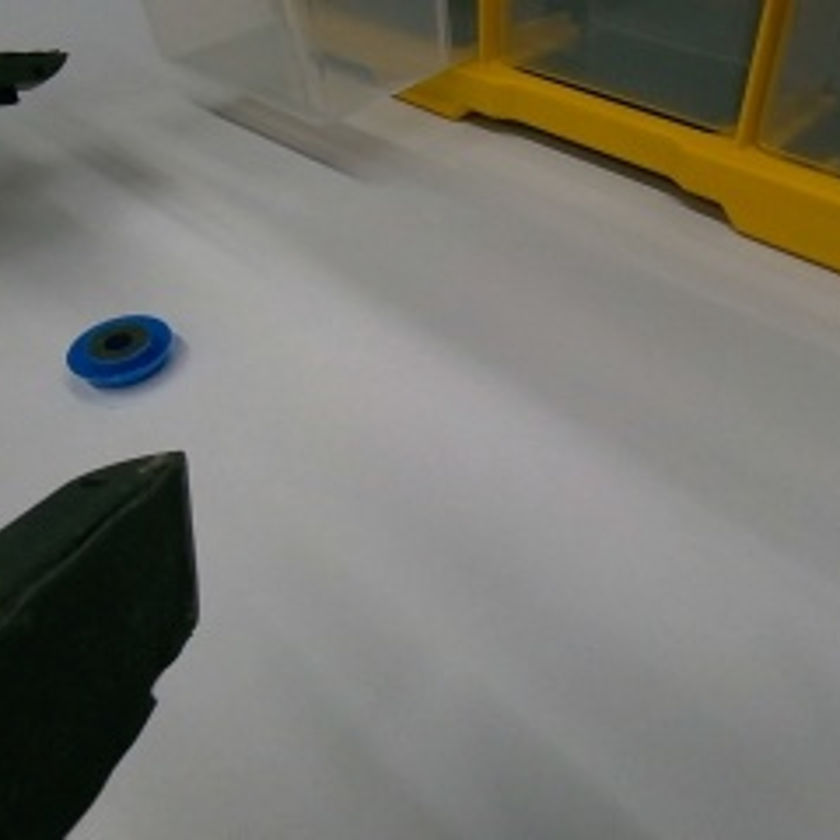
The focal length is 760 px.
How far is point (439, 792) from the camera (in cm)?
13.9
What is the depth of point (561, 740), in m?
0.145
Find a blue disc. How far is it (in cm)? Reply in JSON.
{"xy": [124, 348], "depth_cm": 21.9}
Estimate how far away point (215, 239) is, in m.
0.271
